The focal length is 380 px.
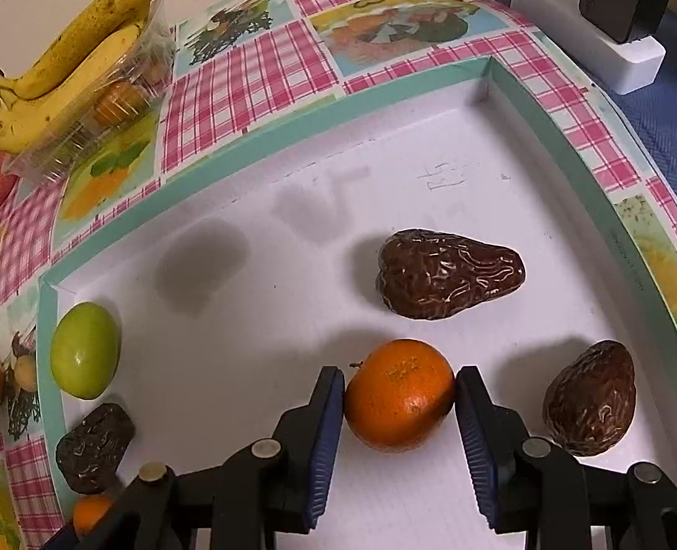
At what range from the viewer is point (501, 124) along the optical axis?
0.542 ft

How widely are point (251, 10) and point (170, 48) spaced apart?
3.22 inches

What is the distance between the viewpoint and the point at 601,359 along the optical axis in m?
0.102

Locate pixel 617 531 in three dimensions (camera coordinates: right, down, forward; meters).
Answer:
(0.056, 0.055, 0.050)

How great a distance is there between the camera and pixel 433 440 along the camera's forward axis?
0.131m

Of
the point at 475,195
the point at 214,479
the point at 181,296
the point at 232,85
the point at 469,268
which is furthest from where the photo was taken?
the point at 232,85

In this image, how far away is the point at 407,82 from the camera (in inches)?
6.29

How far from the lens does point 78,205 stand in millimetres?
242

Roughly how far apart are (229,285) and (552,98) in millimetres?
194

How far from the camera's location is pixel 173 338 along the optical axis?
0.580 feet

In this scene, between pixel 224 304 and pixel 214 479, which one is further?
pixel 224 304

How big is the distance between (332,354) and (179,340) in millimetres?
80

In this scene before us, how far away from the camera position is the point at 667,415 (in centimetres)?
10.0

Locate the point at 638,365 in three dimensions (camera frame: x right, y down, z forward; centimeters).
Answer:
(11.9, 3.7, 11.5)

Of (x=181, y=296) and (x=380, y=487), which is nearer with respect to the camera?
(x=380, y=487)

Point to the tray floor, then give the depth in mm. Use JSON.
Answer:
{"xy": [249, 350], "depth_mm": 163}

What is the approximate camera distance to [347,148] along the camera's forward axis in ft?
0.605
